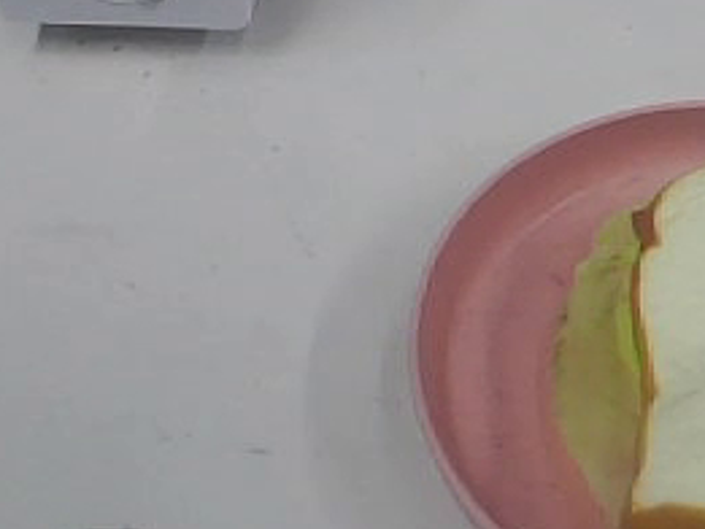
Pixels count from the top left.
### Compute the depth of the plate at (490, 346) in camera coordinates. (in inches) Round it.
17 in.

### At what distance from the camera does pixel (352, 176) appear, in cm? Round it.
49 cm.

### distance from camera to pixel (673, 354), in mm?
367 mm.

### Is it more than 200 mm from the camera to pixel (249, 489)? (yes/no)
Yes.

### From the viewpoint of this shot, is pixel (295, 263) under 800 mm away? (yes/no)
Yes.

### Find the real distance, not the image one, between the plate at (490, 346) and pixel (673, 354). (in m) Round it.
0.08 m.

